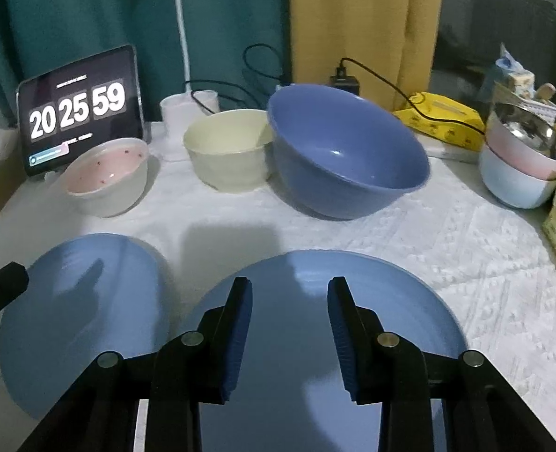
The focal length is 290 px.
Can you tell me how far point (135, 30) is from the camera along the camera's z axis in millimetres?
357

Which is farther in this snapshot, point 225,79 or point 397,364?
point 225,79

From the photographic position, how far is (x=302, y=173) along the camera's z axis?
227 mm

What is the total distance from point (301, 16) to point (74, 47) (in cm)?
41.9

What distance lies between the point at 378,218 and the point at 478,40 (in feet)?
2.07

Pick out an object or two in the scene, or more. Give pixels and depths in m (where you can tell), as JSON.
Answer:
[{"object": "cream bowl", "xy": [227, 150]}, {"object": "table", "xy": [480, 240], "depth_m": 0.256}, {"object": "large blue bowl", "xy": [349, 155], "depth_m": 0.325}, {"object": "pink-lined bowl", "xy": [107, 179]}, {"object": "tablet clock", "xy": [80, 108], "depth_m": 0.368}]

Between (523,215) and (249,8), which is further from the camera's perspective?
(249,8)

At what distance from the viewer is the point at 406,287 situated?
7.90 inches

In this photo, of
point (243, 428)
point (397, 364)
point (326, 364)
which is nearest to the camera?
point (397, 364)

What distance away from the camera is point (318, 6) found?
1.027ft

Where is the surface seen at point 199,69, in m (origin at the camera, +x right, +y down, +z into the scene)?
(-0.128, -0.246, 0.398)

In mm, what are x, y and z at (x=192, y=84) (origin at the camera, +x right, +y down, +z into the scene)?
(-139, -223, 408)

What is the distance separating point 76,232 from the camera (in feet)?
0.97

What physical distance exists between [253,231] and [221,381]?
0.744ft

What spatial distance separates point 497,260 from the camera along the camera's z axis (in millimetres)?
234

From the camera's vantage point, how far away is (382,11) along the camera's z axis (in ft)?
0.99

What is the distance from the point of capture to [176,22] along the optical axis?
0.34 meters

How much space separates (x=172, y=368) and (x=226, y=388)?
0.02 metres
